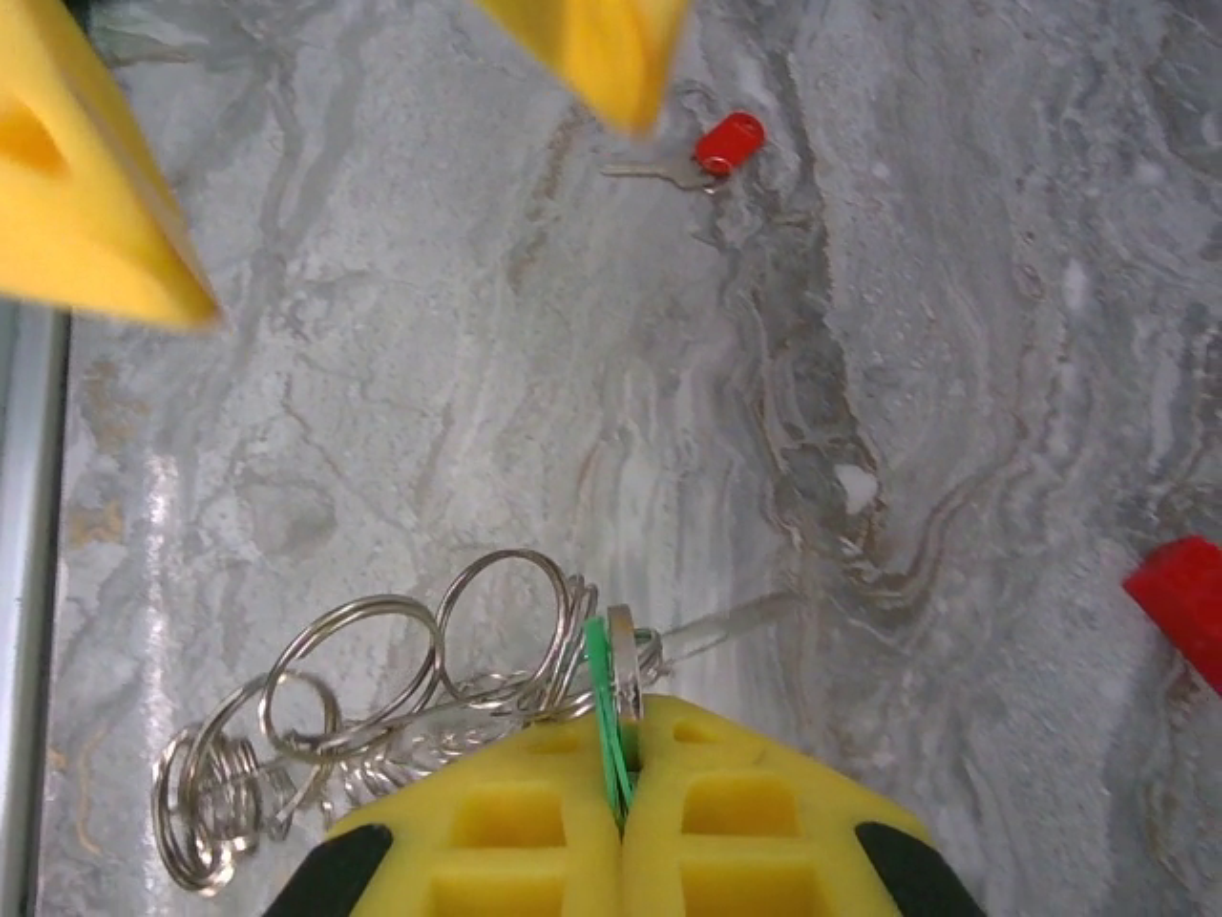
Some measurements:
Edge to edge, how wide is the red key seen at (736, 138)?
2.3 centimeters
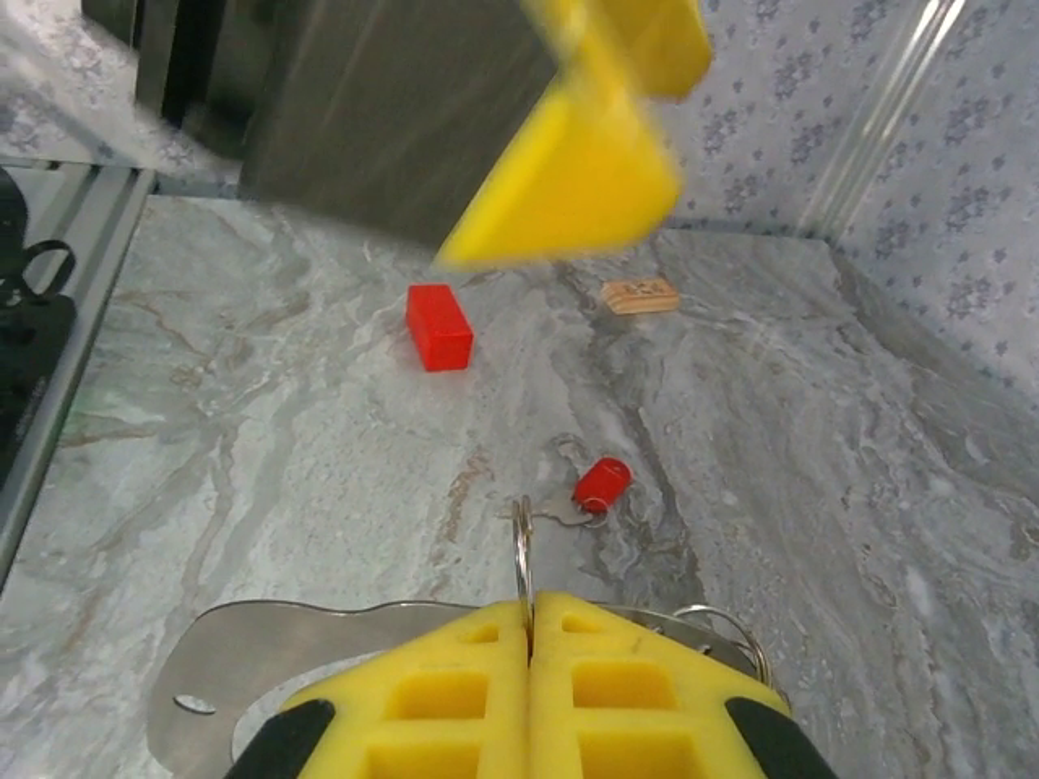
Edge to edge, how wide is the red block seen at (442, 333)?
3.8 centimeters
